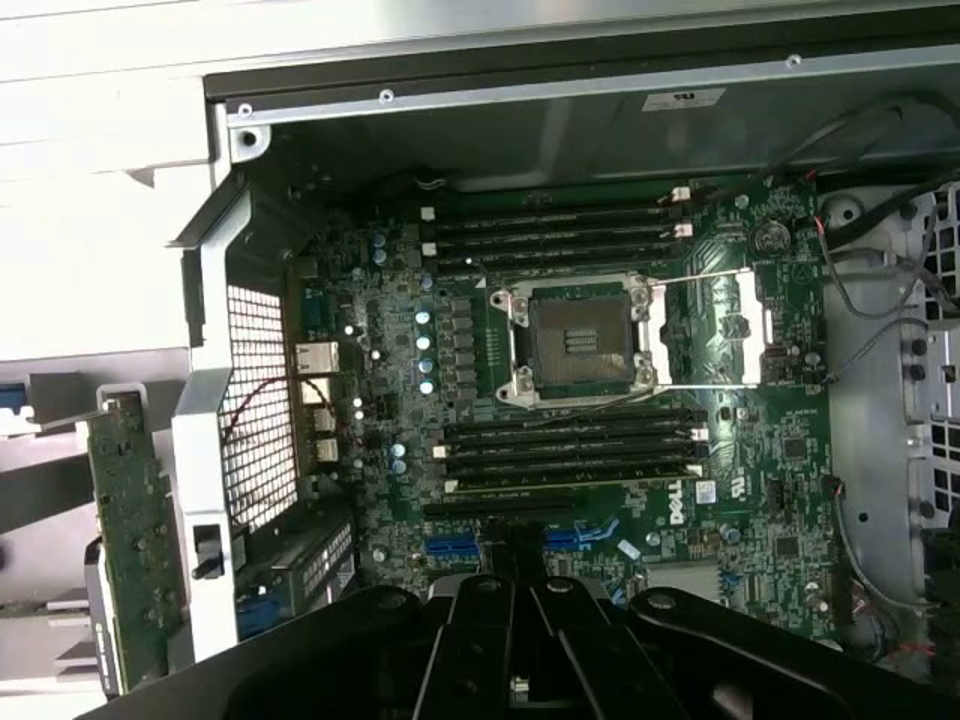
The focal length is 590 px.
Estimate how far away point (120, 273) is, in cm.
38.1
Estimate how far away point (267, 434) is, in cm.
28.9
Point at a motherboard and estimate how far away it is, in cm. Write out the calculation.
Location: (588, 360)
Opposite edges: (300, 433), (827, 404)
Span in pixels = sqrt((827 - 300)**2 + (433 - 404)**2) = 528 px
Actual span ~ 30.7 cm
Distance = focal length * actual span / span in pixels = 590 * 30.7 / 528 = 34.3 cm
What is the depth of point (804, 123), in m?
0.269
